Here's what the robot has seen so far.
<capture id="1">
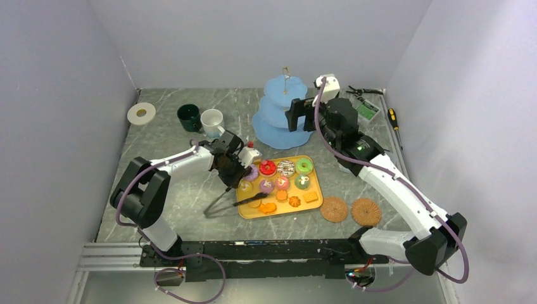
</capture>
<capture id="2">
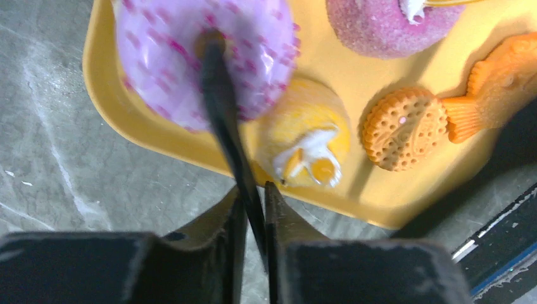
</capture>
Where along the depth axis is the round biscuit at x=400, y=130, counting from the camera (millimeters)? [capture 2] 148
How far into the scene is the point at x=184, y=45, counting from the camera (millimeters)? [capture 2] 90
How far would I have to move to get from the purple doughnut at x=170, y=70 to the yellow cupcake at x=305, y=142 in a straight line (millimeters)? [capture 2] 61
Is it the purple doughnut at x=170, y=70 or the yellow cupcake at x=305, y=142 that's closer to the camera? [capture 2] purple doughnut
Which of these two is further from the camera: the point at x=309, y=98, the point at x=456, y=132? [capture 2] point at x=456, y=132
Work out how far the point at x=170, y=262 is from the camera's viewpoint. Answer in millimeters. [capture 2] 42
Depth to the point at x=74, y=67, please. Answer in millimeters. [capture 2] 125
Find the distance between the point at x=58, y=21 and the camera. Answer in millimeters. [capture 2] 116
